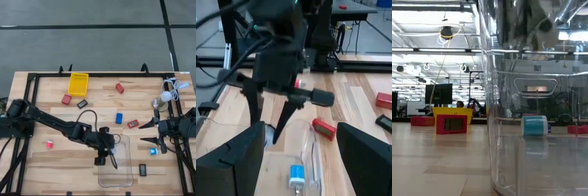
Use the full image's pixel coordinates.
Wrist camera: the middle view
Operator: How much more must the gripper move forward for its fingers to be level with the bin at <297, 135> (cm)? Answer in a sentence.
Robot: For the fingertips to be even with the bin at <297, 135>, the arm must advance 30.4 centimetres.
